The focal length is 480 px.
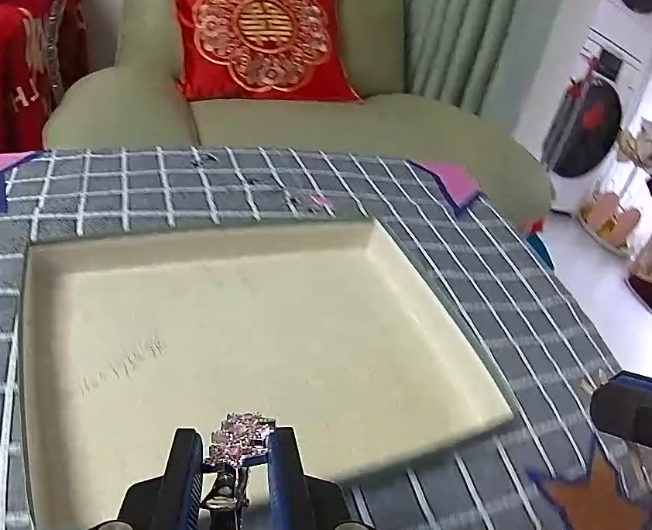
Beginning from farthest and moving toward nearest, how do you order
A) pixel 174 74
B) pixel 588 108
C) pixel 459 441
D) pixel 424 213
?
pixel 588 108 → pixel 174 74 → pixel 424 213 → pixel 459 441

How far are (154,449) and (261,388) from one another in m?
0.076

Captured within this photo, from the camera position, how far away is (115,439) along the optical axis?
0.223 metres

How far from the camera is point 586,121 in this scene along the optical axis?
1730 millimetres

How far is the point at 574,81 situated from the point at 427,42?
1.744 feet

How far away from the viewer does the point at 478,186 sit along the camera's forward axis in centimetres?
61.2

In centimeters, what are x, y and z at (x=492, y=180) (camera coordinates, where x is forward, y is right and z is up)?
(87.4, 32.2, 16.4)

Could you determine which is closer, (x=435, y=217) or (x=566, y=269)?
(x=435, y=217)

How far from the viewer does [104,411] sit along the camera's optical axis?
0.234m

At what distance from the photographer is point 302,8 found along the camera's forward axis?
978mm

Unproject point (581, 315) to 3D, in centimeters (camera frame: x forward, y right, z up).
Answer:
(45.3, 27.2, -4.4)

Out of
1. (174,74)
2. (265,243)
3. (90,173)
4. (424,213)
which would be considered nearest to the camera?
(265,243)

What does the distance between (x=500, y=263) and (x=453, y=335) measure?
0.616ft

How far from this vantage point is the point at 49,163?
420mm

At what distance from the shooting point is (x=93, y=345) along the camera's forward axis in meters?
0.265

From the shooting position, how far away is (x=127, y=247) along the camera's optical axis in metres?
0.317

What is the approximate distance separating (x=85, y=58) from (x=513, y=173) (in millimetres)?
1219

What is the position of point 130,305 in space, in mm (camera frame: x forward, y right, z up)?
(299, -130, -26)

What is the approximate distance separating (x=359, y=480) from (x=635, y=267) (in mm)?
2232

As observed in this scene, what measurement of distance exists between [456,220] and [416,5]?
1.023 meters

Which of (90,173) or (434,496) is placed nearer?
(434,496)

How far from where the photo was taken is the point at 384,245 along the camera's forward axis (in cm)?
40.1

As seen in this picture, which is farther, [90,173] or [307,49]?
[307,49]
